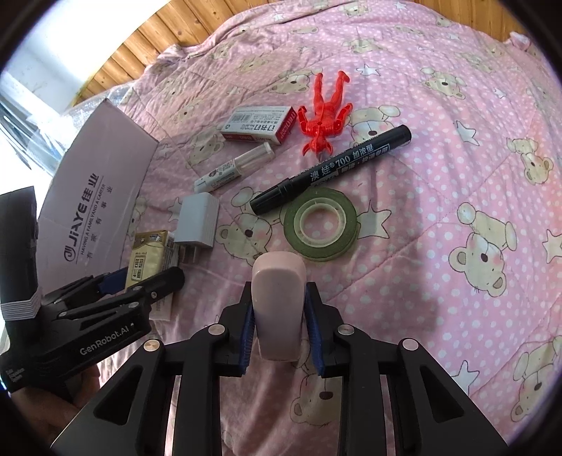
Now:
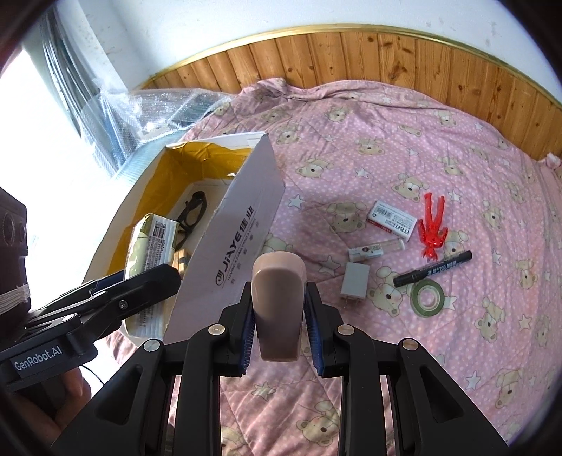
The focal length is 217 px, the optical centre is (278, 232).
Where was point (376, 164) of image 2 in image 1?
[254, 76]
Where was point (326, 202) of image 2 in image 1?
[189, 138]
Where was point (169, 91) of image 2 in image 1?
[91, 100]
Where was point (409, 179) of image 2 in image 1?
[294, 73]
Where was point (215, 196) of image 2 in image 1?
hidden
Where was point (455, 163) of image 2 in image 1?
[370, 42]
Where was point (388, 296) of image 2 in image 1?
[248, 233]
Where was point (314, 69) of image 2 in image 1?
[200, 22]
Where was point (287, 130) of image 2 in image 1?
[173, 87]
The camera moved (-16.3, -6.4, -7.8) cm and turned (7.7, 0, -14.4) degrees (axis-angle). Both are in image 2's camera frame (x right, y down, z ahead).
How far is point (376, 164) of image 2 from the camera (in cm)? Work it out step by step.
Same point in image 1: (254, 76)
Lens distortion: too large to triangulate
Depth ≈ 35.6 cm
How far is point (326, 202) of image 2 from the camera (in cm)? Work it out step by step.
Same point in image 1: (189, 138)
Lens distortion: too large to triangulate
Depth ≈ 33.9 cm
